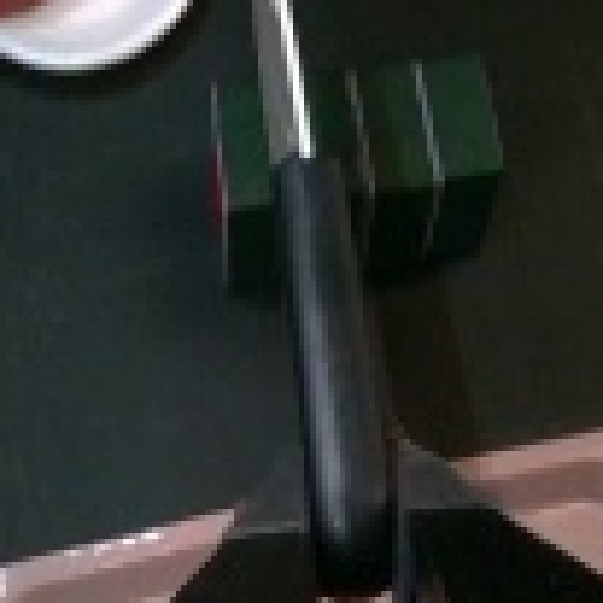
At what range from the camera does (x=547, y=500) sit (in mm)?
320

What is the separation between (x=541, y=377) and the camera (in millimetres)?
343

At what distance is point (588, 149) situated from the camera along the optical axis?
384mm

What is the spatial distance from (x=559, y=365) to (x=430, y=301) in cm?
5.2

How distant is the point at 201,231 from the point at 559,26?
0.575ft

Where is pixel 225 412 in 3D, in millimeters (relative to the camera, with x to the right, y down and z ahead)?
(-27, 31, 335)

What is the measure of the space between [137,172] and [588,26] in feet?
0.669

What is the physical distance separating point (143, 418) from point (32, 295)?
5.7 centimetres

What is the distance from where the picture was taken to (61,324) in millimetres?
344

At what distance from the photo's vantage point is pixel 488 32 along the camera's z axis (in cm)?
40.5

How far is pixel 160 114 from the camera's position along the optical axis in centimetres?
38.1

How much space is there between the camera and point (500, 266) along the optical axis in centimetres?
36.1

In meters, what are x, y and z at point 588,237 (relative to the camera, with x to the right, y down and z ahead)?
(0.116, -0.019, 0.367)

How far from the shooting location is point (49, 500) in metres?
0.320

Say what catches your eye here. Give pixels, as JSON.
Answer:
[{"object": "small green box", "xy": [365, 155]}, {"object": "black handle", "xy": [324, 348]}]
